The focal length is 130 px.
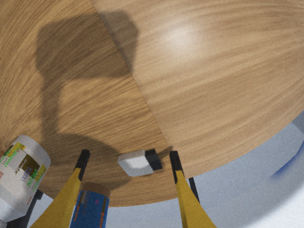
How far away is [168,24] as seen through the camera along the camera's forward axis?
0.07 metres

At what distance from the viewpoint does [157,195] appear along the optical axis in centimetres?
18.1

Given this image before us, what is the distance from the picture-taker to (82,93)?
86mm

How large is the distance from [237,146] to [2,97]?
294 millimetres

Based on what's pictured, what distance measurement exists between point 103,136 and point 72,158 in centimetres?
6.1

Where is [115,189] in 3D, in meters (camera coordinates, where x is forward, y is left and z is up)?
(0.165, 0.051, -0.114)

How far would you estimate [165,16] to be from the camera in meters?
0.07

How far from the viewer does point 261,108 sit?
4.30 inches

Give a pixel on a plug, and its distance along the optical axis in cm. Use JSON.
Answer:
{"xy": [139, 162], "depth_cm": 11.6}

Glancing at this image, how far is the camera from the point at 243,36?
71mm

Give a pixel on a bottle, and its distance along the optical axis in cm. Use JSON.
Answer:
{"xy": [89, 217], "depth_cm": 10.9}

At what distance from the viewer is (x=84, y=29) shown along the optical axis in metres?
0.06

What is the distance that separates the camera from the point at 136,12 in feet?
0.20

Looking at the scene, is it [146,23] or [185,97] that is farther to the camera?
[185,97]

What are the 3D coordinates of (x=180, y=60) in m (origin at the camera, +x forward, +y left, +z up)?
(0.081, -0.020, 0.036)

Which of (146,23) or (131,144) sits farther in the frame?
(131,144)

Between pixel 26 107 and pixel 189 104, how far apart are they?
0.16 metres

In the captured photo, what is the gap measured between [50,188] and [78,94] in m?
0.27
